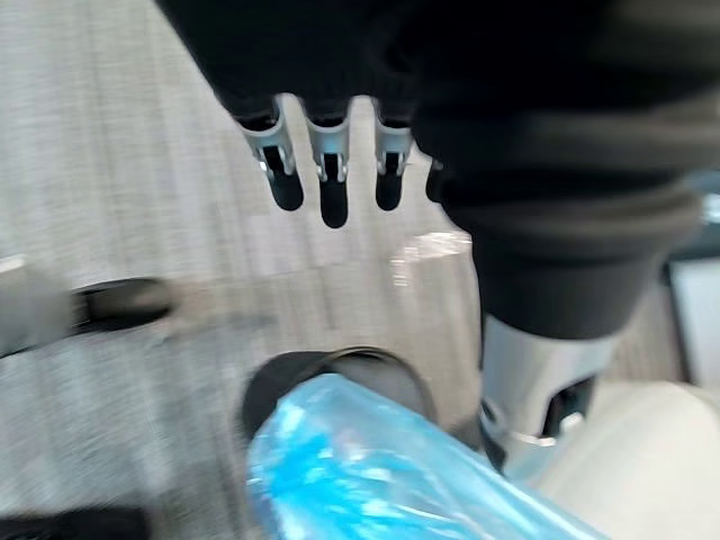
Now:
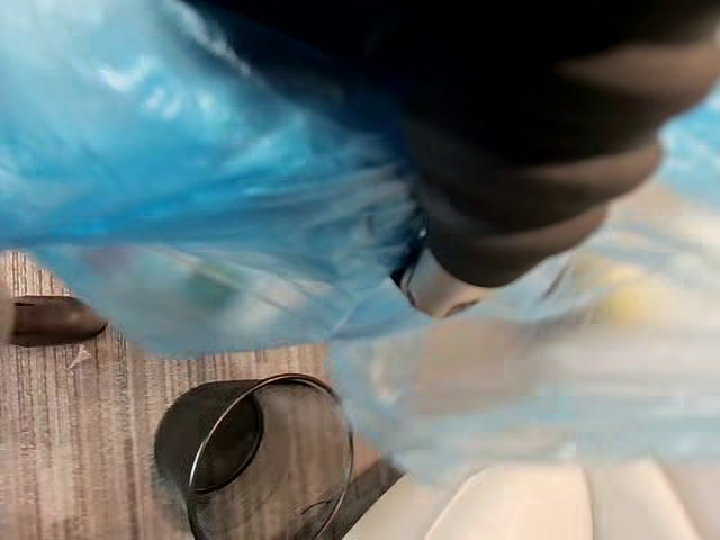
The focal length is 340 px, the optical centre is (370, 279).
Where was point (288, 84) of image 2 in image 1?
moved
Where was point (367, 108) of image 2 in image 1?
moved
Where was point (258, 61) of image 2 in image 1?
moved
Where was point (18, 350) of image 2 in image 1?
[109, 338]
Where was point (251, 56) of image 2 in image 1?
moved
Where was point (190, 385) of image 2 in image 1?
[270, 356]
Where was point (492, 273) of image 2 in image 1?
on the gripper
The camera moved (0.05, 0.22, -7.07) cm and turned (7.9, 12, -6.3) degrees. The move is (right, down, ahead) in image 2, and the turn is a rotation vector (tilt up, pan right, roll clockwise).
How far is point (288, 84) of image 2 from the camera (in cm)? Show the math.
Same point in image 1: it moved, so can't triangulate
Depth ≈ 7.0 cm
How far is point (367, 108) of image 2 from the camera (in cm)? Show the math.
Same point in image 1: it moved, so can't triangulate
Depth ≈ 7.4 cm
